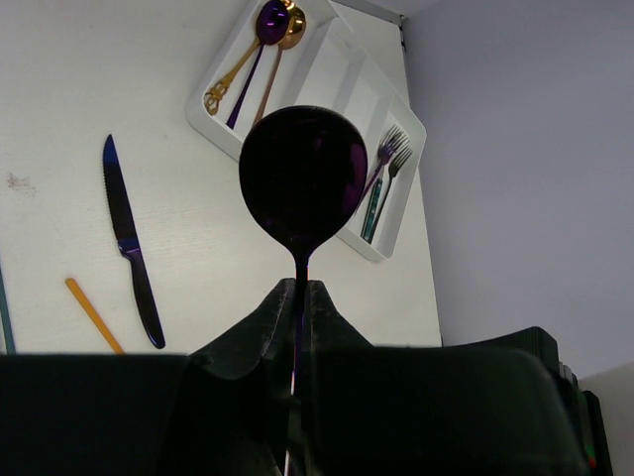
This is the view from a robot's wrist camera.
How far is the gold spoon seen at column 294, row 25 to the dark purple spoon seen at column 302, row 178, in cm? About 46.1 cm.
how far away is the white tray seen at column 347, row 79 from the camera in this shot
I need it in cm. About 59.5 cm.
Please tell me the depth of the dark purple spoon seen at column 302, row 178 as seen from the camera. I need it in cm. About 12.0 cm.
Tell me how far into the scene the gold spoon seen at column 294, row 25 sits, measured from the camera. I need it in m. About 0.498 m.
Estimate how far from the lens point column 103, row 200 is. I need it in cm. About 36.1 cm.
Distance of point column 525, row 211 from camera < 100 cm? Yes.
